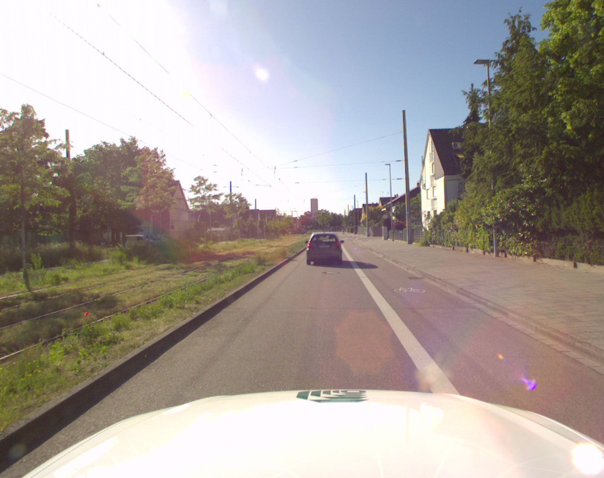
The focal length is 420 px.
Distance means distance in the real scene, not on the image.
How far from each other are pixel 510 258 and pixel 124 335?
605 inches

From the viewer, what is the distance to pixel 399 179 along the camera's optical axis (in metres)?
38.0

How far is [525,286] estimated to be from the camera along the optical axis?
964 cm

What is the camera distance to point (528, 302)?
7.75 m

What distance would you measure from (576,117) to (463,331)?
9.16 meters

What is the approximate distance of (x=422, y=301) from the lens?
9.00 m

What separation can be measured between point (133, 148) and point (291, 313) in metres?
34.0

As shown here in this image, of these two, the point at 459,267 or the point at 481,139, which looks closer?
the point at 459,267

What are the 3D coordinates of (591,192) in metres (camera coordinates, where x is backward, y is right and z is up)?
(-11.04, 7.86, 1.25)

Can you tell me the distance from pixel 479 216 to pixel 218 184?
24.4 metres

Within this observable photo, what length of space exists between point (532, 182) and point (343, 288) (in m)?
8.57

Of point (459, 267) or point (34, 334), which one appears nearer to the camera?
point (34, 334)

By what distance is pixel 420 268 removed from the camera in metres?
15.7

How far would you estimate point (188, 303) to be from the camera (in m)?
8.87

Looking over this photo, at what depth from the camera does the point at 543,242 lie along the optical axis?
566 inches

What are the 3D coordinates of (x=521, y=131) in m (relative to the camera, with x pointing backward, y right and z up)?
(-12.79, 6.88, 3.29)

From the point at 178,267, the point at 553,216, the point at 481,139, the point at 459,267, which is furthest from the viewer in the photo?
the point at 178,267

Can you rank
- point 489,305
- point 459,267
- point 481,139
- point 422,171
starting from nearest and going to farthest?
point 489,305, point 459,267, point 481,139, point 422,171

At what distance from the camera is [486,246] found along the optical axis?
63.7ft

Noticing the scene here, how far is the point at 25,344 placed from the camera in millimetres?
6511

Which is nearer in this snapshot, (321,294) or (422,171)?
(321,294)

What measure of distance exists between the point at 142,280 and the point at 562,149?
1330 cm

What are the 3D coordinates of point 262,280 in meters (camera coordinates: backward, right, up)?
(-13.47, -1.19, -1.29)
